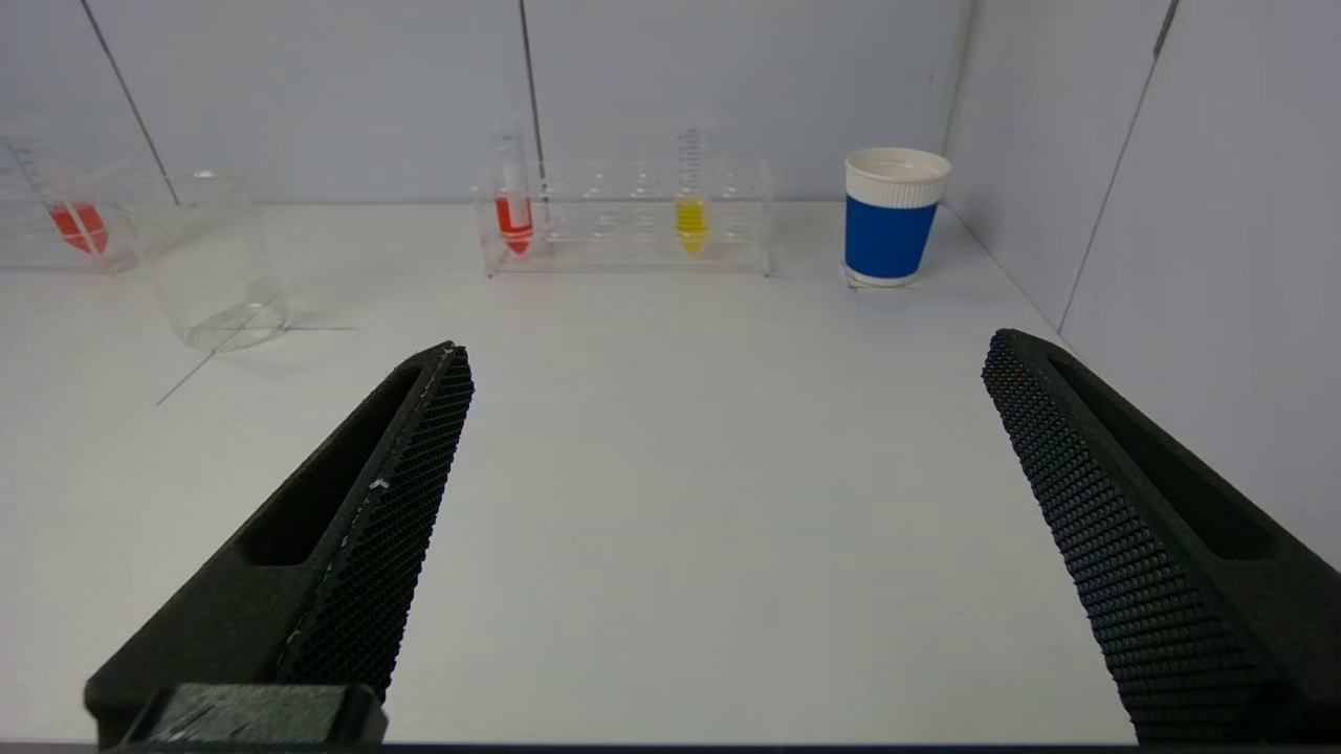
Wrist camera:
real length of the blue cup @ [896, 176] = 110 millimeters
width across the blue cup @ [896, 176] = 63 millimeters
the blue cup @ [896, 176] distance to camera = 530 millimeters
